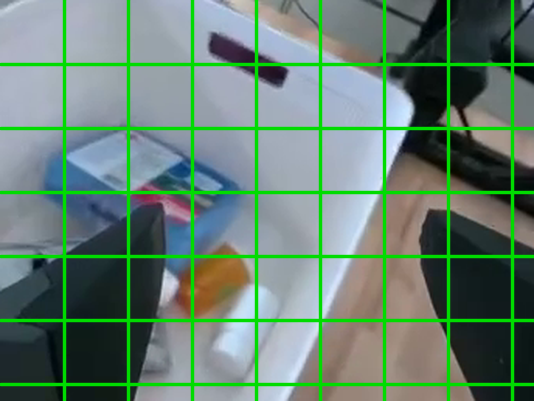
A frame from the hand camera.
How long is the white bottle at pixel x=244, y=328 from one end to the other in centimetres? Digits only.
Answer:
7.7
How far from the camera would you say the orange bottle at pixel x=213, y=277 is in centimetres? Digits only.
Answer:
44.5
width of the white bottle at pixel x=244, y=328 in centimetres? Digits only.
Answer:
3.5
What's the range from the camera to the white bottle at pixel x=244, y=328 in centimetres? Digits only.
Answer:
40.8
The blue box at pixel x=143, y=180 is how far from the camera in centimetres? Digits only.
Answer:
46.1
